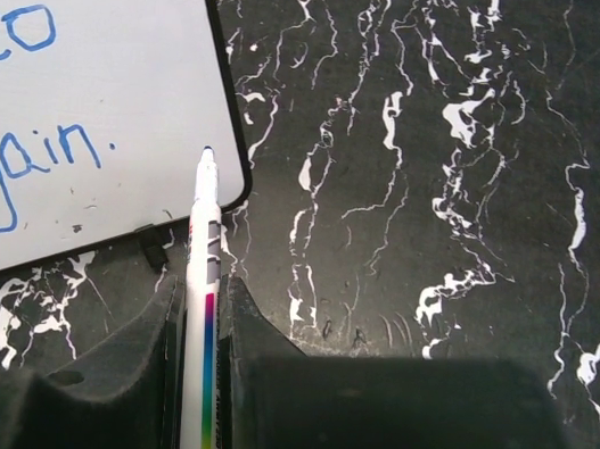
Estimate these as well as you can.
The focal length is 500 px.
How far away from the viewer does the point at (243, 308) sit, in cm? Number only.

11.2

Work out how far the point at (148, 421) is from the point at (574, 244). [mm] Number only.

371

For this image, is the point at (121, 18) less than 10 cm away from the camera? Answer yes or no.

no

